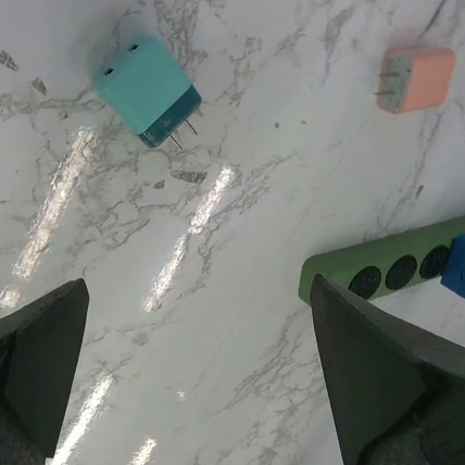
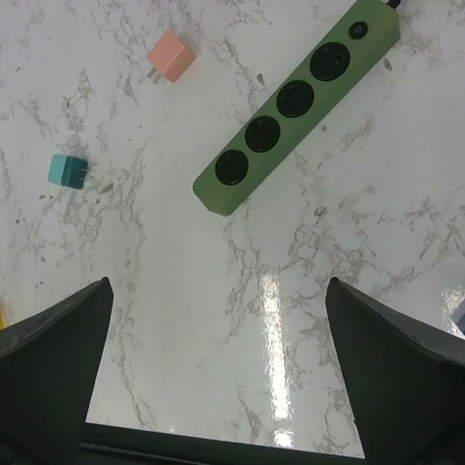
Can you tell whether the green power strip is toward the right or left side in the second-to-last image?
Right
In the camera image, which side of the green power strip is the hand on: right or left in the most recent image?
Left
